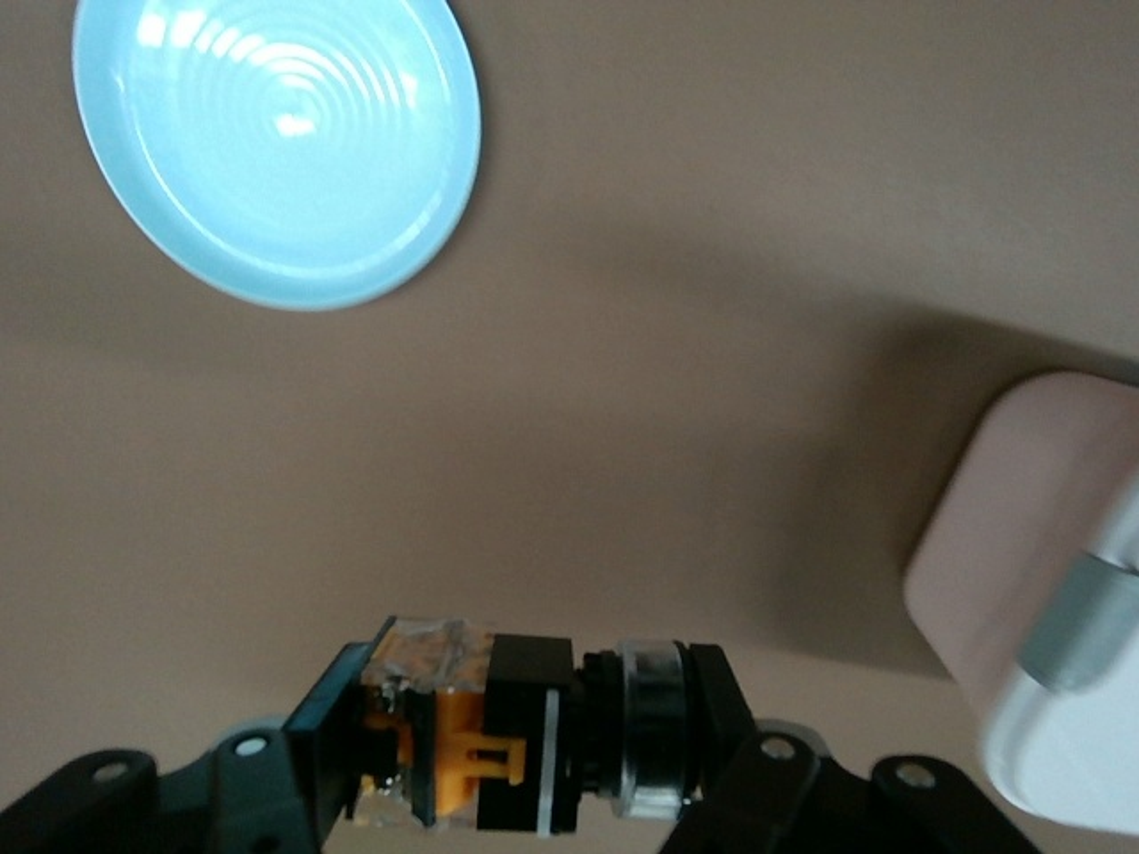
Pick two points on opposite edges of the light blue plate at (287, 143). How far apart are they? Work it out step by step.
True size ≈ 18.1 cm
Opposite edges: (95, 154), (477, 154)
Apparent size = 477 - 95 = 382 px
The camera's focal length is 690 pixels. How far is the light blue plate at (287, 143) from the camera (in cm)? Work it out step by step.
Distance from the camera = focal length · true size / apparent size = 690 · 18.1 / 382 = 32.7 cm
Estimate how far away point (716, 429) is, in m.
0.425
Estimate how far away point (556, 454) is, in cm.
42.2
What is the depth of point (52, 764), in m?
0.479
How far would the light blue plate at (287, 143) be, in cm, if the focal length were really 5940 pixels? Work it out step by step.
Distance from the camera = focal length · true size / apparent size = 5940 · 18.1 / 382 = 281.5 cm
